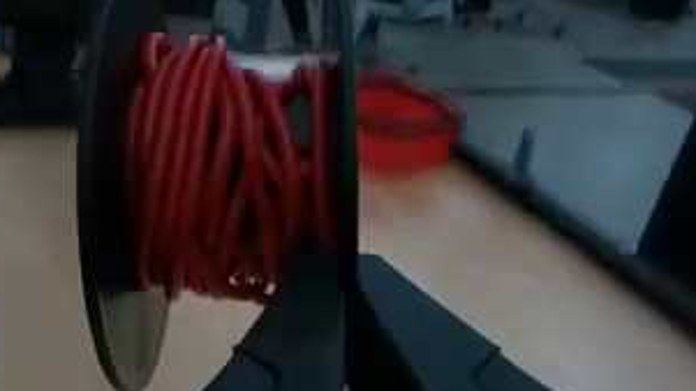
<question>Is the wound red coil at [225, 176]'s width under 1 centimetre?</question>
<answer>nope</answer>
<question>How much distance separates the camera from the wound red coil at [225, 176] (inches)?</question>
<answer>4.4 inches</answer>
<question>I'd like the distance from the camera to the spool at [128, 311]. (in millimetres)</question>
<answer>116 millimetres</answer>
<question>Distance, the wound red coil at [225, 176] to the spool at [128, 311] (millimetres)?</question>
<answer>26 millimetres</answer>
